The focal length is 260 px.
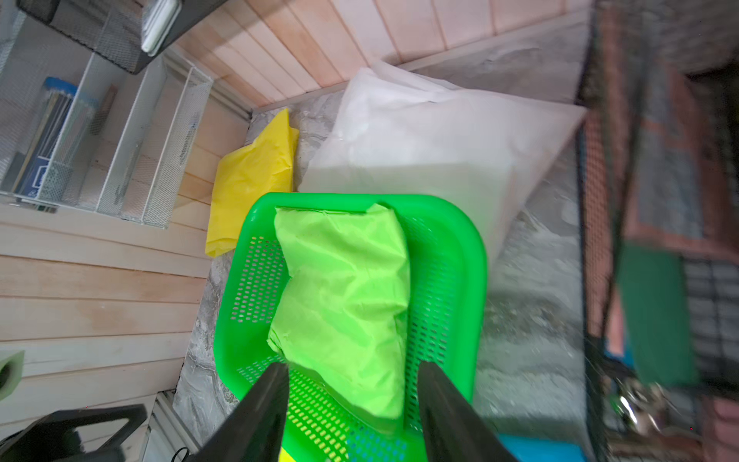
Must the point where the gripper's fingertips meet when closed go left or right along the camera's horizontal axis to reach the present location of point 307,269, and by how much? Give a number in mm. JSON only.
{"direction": "left", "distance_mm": 72}

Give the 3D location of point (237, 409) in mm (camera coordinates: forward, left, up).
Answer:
(71, 33, -46)

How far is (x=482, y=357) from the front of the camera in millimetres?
284

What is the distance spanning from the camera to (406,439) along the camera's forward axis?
27.0cm

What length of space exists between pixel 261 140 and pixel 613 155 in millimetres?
609

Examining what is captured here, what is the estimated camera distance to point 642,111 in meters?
0.164

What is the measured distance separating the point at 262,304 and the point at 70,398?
1.582ft

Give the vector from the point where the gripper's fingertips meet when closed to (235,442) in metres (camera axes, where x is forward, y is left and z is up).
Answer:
(-0.035, 0.029, 0.005)

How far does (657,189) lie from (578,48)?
0.251 metres

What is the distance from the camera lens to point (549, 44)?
0.325 metres

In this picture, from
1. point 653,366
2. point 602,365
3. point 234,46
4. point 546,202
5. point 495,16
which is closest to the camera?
point 653,366

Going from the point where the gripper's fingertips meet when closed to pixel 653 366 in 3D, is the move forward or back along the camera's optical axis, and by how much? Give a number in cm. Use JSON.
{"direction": "forward", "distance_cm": 5.0}

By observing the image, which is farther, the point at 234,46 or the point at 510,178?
the point at 234,46

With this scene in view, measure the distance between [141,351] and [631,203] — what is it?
0.860m

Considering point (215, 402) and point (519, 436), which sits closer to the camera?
point (519, 436)

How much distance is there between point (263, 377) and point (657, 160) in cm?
23.5

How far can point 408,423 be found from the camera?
28.9 cm

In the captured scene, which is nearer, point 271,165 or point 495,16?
point 495,16

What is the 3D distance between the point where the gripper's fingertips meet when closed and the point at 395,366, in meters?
0.204

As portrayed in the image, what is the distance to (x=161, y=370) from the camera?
64.1cm

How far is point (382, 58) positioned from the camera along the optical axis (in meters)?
0.475

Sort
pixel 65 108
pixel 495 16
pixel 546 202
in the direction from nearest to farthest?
pixel 546 202 → pixel 495 16 → pixel 65 108

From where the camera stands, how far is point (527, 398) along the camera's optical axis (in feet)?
0.838

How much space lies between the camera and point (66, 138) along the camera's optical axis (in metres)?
0.424

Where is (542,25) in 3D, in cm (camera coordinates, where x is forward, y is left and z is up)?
(33.9, -24.2, 24.9)

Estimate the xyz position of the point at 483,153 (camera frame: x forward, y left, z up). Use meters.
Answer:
(0.284, -0.137, 0.078)
